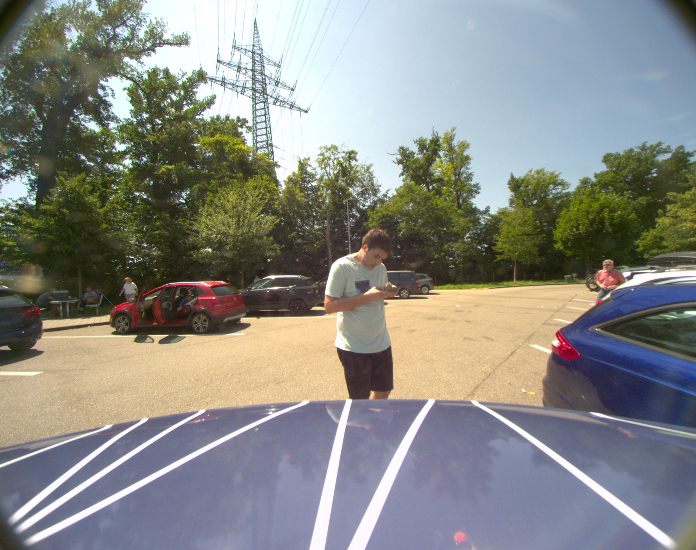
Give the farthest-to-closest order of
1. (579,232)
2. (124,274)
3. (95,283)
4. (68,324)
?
(579,232), (124,274), (95,283), (68,324)

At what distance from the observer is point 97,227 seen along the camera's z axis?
12.0m

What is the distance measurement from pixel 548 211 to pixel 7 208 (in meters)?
60.4

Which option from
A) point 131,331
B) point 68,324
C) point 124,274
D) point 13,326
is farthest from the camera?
point 124,274

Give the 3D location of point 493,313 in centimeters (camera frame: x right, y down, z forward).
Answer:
(568, 139, 965)

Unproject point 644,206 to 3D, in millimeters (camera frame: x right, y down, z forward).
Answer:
(52384, -12549, 43422)

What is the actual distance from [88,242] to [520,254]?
35.4m

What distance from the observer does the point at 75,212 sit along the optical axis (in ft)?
40.5

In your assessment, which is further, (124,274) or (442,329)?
(124,274)

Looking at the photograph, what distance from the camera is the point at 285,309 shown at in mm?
9526

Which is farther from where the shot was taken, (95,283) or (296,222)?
(296,222)

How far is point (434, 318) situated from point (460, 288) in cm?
1401

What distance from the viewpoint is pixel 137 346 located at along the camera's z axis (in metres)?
6.25

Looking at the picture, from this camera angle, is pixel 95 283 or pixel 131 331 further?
pixel 95 283

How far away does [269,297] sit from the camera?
31.1 feet

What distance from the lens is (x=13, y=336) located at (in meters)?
5.15

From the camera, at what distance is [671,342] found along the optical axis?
1.27 metres

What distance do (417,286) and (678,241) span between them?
53.8 ft

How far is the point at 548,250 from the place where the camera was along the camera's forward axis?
38.4m

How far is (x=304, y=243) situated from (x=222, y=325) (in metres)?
16.5

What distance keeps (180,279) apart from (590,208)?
38650 millimetres

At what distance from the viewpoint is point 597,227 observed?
77.6ft

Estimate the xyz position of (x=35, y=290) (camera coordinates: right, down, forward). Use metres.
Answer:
(-20.09, 0.80, 15.64)
